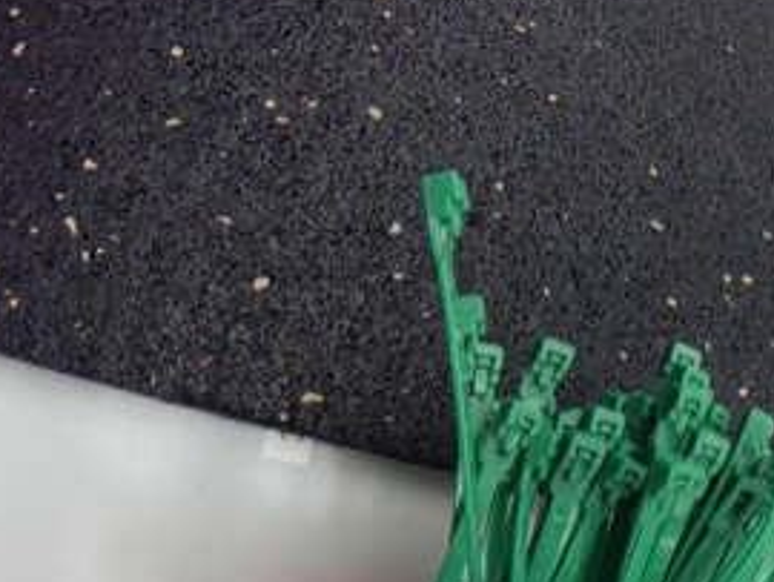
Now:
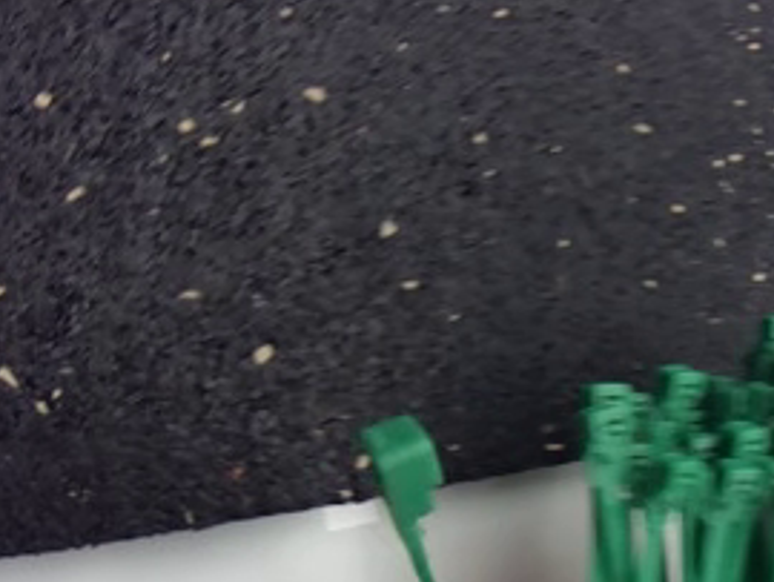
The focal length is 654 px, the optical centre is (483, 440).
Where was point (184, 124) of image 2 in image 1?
[269, 102]
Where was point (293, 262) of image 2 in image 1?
[311, 225]
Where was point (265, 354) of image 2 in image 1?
[262, 283]
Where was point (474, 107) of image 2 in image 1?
[502, 161]
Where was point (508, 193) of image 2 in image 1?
[509, 235]
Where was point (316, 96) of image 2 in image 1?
[375, 114]
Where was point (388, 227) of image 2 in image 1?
[396, 227]
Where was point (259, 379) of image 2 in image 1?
[250, 300]
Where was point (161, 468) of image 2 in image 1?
[150, 335]
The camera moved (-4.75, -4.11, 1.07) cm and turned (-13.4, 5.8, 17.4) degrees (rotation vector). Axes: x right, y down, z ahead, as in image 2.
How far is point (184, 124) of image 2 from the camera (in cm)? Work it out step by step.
In image 1: (269, 102)
Lens distortion: too large to triangulate
Estimated depth ~ 13.7 cm
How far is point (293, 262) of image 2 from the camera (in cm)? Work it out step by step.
In image 1: (311, 225)
Lens distortion: too large to triangulate
Estimated depth ~ 15.3 cm
